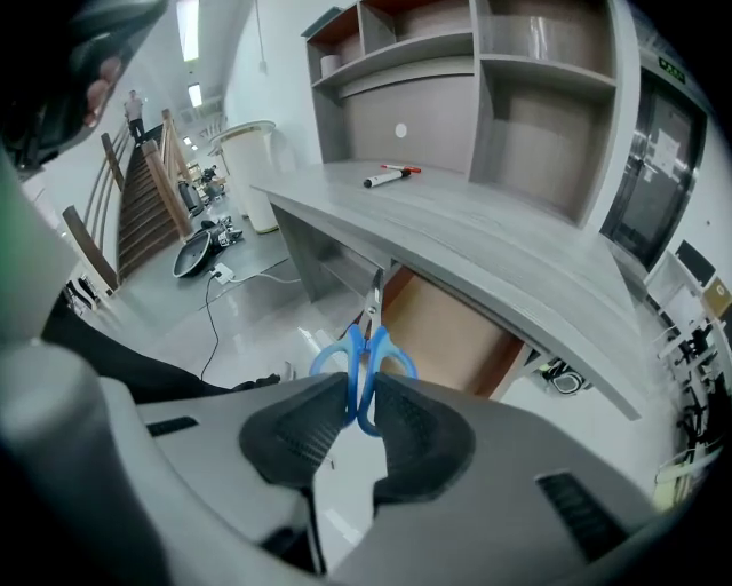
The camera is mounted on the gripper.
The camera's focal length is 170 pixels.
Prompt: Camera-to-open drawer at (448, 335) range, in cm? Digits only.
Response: 22.1

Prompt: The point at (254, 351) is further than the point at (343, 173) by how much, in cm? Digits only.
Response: 43.8

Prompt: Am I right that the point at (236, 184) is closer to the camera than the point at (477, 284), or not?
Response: nope

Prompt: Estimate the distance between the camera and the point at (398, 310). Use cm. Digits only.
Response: 26.3

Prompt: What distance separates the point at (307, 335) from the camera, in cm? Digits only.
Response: 90.2

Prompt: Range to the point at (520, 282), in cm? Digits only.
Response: 10.0

